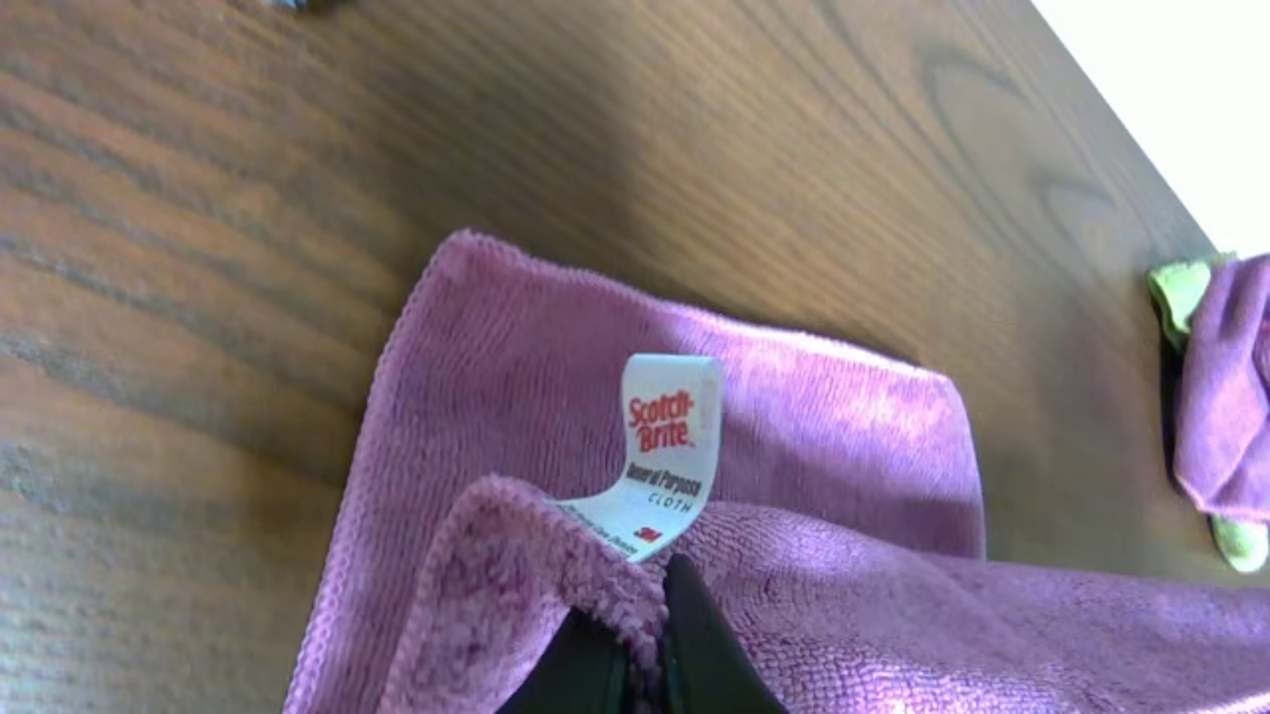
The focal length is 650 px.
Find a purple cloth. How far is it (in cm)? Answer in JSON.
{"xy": [1223, 409], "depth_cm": 39.0}
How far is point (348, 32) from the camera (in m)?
0.144
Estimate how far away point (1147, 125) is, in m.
0.434
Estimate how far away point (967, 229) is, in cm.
29.1
